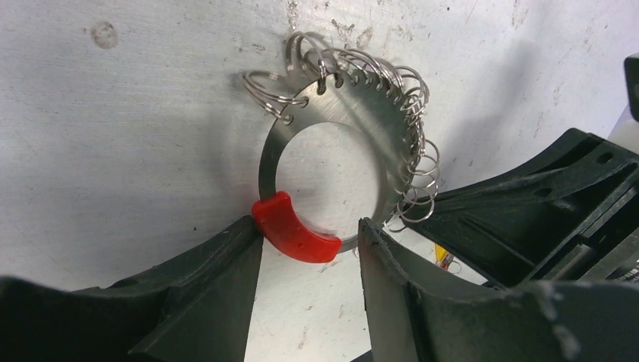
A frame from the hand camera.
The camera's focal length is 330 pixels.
Find the red sleeve. Give the pixel, then the depth in cm. -> (294, 236), 16.2 centimetres
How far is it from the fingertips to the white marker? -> Not in this picture.
